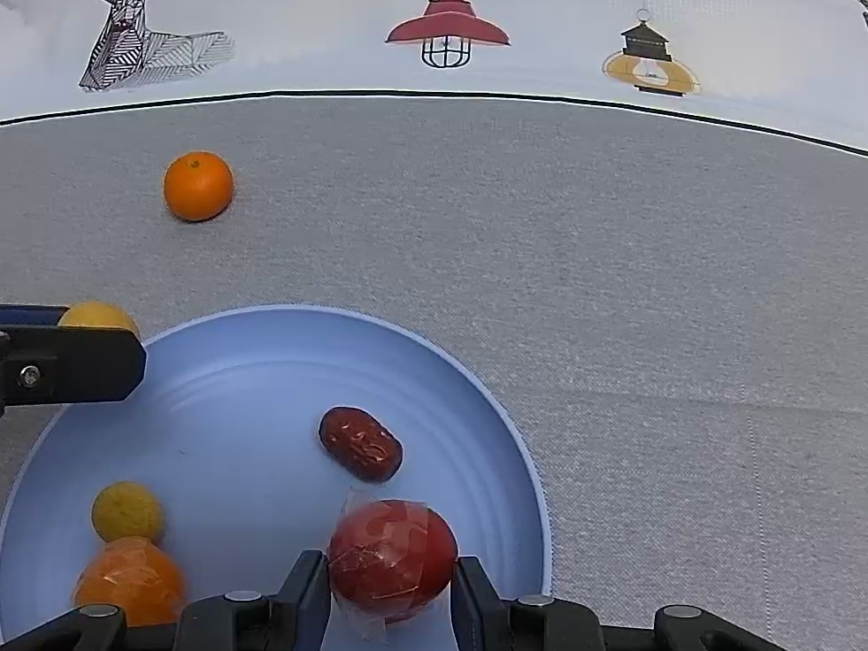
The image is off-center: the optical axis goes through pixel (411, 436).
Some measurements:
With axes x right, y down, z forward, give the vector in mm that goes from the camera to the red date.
(-11, 10, 238)
